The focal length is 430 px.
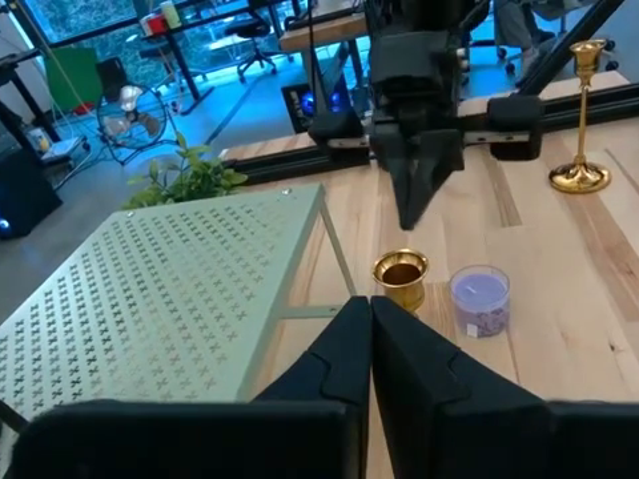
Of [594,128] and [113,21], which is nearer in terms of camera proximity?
[594,128]

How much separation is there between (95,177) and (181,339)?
171.58 inches

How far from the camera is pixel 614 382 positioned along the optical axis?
325 mm

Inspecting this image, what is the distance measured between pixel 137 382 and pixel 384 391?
209 mm

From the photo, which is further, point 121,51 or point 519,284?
point 121,51

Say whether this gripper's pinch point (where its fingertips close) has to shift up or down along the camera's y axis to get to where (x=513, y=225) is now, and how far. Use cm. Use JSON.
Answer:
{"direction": "up", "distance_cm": 3.7}

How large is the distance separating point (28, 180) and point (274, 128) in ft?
6.805

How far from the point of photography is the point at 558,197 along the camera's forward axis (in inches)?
20.53

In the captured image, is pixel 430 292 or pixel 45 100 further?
pixel 45 100

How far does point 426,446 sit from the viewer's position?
0.063 m

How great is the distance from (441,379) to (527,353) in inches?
13.91

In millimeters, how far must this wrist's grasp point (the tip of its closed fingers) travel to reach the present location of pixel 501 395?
52

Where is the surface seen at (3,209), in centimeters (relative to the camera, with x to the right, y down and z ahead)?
(-240.9, -22.7, 333.1)

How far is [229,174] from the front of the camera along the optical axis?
1.921ft

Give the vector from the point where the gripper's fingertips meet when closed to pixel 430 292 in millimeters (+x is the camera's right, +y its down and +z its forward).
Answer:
(106, 36, 350)

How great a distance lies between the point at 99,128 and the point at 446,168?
4.096 metres

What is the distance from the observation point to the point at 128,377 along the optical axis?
257mm

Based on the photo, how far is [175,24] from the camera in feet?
14.051

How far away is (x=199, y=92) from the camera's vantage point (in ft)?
14.287

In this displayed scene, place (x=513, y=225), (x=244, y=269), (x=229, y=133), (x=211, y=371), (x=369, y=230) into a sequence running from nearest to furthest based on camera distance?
(x=211, y=371)
(x=244, y=269)
(x=513, y=225)
(x=369, y=230)
(x=229, y=133)

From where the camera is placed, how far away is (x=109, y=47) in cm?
425.5

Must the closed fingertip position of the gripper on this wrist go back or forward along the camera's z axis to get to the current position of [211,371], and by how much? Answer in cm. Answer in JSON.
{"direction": "forward", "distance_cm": 13.2}

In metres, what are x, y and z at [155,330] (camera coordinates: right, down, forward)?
(-0.108, 0.060, 0.286)

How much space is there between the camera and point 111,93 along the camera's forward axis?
418.9cm

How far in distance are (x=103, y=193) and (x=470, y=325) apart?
390.1cm

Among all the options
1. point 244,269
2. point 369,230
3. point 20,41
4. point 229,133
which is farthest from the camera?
point 20,41

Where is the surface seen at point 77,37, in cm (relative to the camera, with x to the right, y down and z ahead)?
(-231.9, -193.8, 419.6)
